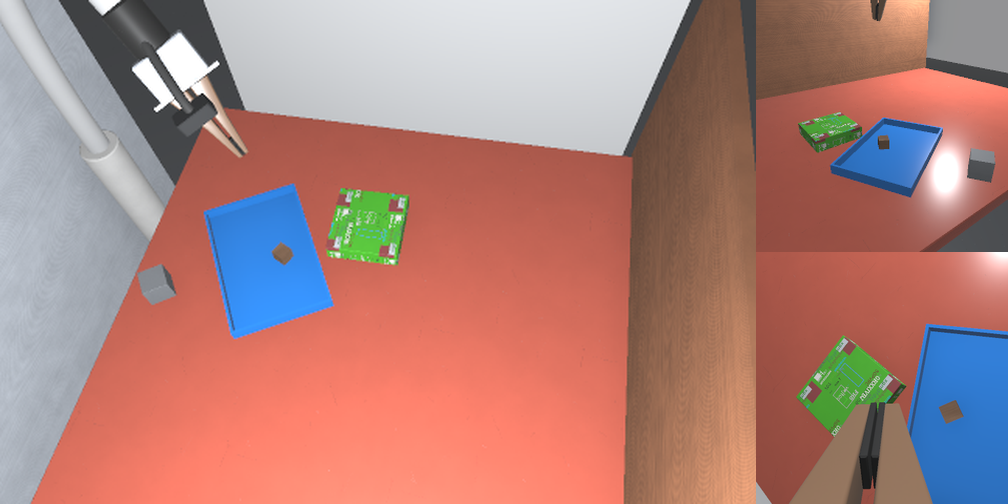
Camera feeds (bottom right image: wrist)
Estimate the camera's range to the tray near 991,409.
about 0.377 m
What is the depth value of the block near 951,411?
about 0.371 m
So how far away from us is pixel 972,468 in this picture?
about 0.376 m
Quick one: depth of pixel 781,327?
about 0.541 m
